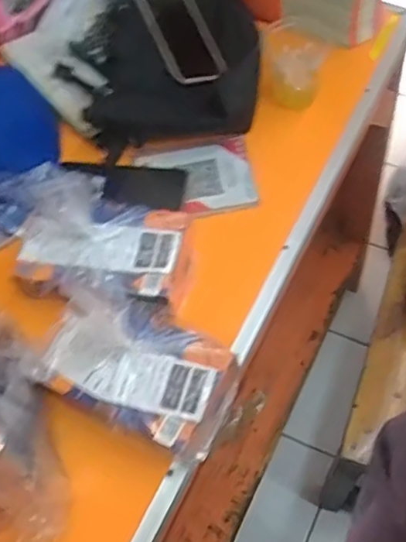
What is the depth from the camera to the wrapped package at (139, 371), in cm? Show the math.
Edges: (59, 328), (226, 419)
Real span across the view ~ 18.5 cm
Apparent span = sqrt((226 - 59)**2 + (419 - 328)**2) = 190 px
Focal length ~ 610 px
Depth = focal length * real span / apparent span = 610 * 18.5 / 190 = 59.4 cm
